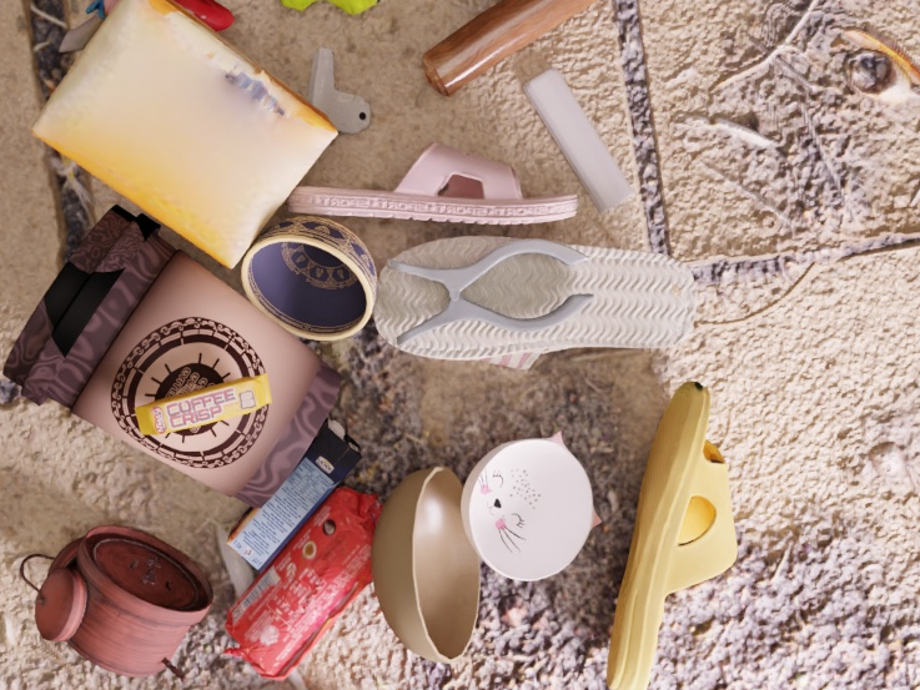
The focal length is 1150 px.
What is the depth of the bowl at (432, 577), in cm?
92.3
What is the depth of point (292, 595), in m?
0.909
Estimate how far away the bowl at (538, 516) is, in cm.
95.1
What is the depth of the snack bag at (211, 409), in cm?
83.6
